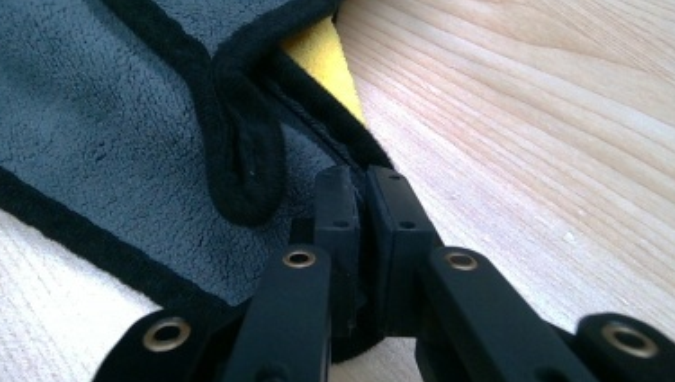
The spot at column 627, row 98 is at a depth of 15.3cm.
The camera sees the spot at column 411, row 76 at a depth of 15.2cm.
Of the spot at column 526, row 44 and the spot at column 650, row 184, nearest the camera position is the spot at column 650, row 184.
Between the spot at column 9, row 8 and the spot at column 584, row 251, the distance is 20.3cm.
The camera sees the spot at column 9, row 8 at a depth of 12.6cm.
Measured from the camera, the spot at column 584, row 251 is 12.4cm away.
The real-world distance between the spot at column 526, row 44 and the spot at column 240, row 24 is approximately 11.6cm.
